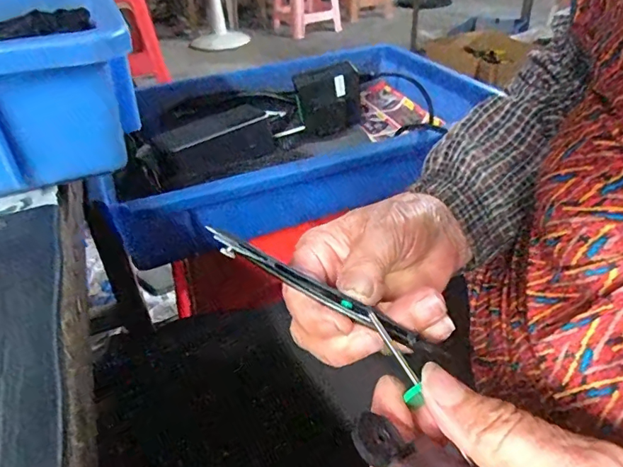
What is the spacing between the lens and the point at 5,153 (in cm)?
24.0

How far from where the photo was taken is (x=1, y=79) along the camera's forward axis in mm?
213

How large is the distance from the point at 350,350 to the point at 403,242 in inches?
2.61

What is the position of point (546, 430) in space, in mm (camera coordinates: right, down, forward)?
(67, 56, 136)

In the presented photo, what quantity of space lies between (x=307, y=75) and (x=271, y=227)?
0.236 m

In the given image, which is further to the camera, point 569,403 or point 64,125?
point 64,125

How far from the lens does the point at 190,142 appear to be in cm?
51.7

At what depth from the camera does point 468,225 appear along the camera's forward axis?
284mm

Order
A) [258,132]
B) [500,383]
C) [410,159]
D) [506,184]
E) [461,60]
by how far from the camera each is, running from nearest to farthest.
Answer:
[500,383]
[506,184]
[410,159]
[258,132]
[461,60]

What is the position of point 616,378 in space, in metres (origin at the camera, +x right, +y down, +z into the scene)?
(0.119, 0.057, 0.185)

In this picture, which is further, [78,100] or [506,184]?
[506,184]

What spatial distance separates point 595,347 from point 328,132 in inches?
18.25

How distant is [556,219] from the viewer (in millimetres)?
209

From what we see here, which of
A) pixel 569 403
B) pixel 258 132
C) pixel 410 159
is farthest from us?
pixel 258 132

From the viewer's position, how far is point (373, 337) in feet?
0.662

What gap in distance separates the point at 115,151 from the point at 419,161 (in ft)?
0.974

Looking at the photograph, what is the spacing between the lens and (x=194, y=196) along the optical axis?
0.382 meters

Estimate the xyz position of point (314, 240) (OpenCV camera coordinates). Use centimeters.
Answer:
(0.2, 0.4, 25.7)

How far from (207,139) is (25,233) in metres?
0.332

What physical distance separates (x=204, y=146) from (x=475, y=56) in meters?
1.987

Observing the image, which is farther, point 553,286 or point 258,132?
point 258,132

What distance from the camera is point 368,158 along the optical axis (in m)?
0.433

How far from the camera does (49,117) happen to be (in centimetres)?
23.7
